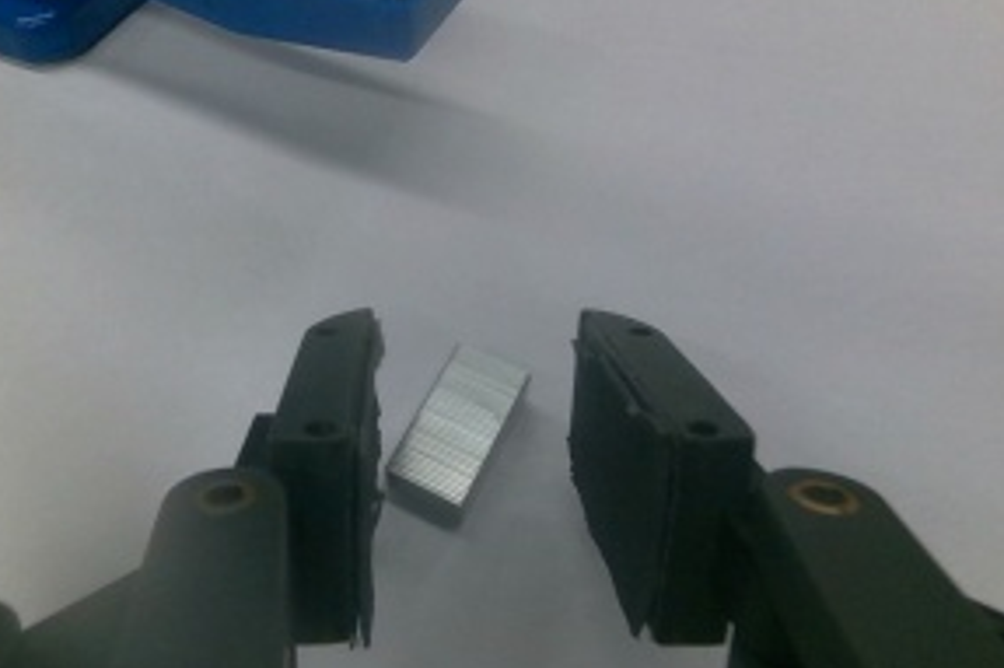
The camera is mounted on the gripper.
What's the biggest dimension of the short silvery staple strip? Round it. Say it as you would aloud. -> One inch.
how far away is the short silvery staple strip from the camera in this shot
Round it. Say it as you would aloud. -> Five inches.
